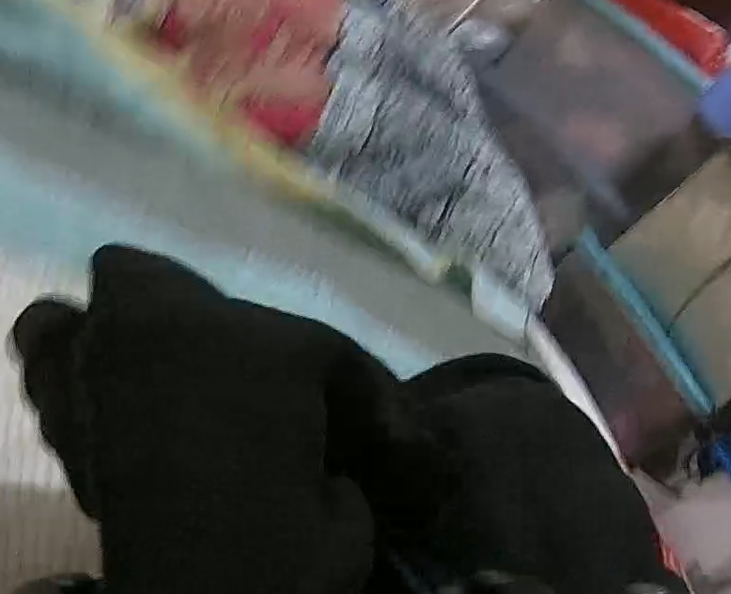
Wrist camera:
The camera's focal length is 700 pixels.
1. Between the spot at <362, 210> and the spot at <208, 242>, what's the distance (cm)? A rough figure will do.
24 centimeters
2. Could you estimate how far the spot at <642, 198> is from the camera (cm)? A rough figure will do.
117 centimeters
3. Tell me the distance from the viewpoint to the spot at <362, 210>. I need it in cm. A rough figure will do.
71 centimeters
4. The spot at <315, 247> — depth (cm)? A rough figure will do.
62 centimeters
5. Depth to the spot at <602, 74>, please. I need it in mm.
1309 millimeters
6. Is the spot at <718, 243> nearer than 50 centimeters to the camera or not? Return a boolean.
False
